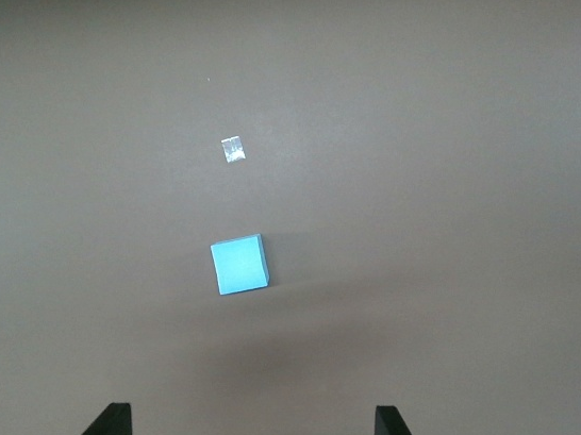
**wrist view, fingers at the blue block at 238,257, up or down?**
Up

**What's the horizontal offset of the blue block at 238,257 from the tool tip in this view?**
4.2 cm left

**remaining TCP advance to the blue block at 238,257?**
About 35.0 cm

